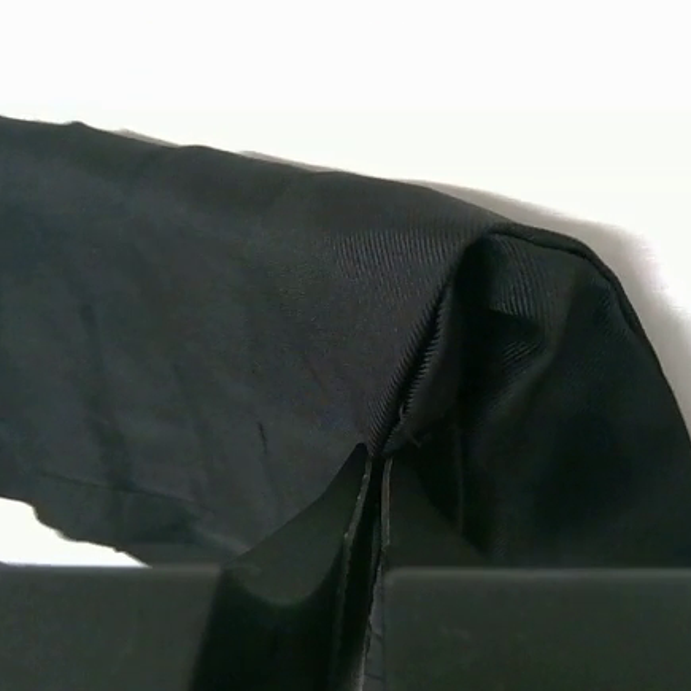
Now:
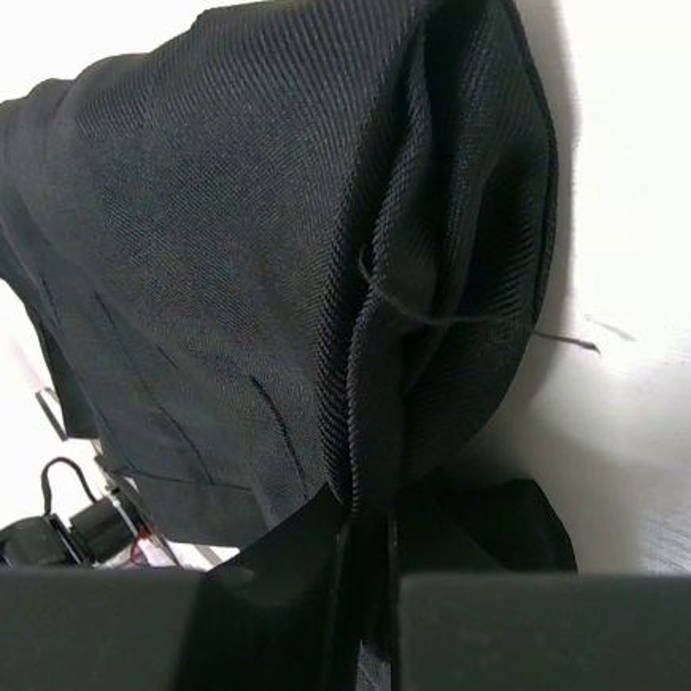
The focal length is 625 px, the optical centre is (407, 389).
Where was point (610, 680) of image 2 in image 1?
on the gripper
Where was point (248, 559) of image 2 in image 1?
on the gripper
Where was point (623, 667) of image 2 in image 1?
on the gripper
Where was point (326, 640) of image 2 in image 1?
on the gripper
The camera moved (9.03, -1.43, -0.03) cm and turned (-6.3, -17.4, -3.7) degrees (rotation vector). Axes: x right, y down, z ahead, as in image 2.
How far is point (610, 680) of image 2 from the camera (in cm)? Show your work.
In image 1: it moves with the camera, so can't triangulate
Depth ≈ 3.0 cm
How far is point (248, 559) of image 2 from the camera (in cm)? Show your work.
In image 1: it moves with the camera, so can't triangulate
Depth ≈ 8.1 cm
